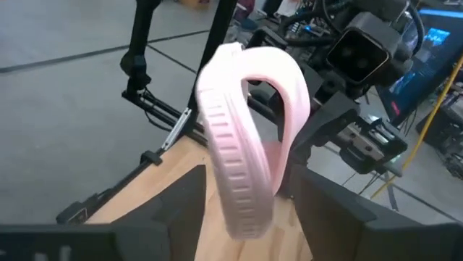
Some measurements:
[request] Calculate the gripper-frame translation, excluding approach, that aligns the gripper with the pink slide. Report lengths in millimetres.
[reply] You'd go 3 millimeters left and 10 millimeters up.
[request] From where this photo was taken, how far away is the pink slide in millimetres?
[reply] The camera is 98 millimeters from the pink slide.
